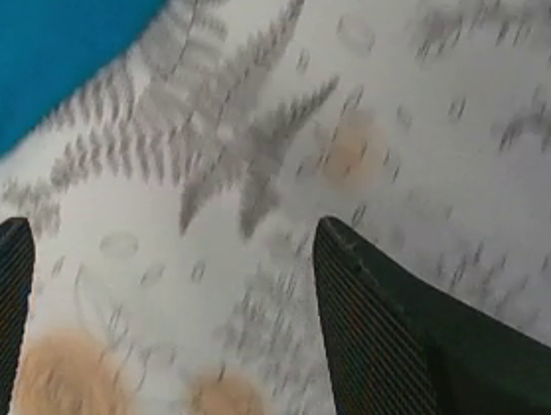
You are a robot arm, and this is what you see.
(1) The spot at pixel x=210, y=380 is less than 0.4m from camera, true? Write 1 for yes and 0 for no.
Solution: 1
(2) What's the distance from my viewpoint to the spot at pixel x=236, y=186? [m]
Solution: roughly 0.213m
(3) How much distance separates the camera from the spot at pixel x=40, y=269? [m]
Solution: roughly 0.240m
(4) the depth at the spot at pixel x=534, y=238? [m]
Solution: roughly 0.190m
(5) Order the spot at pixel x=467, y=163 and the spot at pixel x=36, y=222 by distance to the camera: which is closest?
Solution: the spot at pixel x=467, y=163
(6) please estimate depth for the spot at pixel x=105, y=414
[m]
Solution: roughly 0.241m
